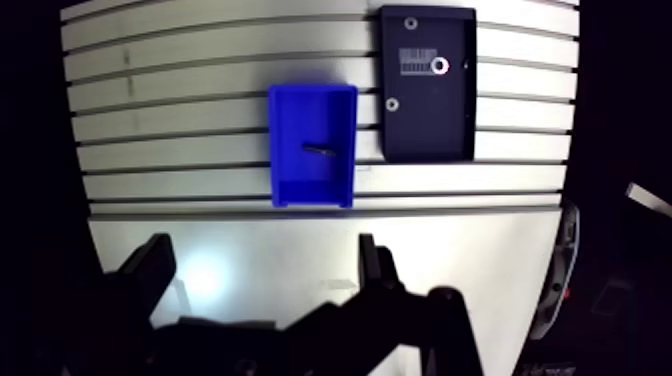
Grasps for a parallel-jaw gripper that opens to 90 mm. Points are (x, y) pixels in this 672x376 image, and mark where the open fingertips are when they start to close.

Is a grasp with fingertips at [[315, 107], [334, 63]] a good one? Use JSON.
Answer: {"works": true}

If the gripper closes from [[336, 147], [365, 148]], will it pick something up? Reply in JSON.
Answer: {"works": true}

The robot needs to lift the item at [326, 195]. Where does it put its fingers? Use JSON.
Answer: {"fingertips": [[340, 147], [362, 147]]}

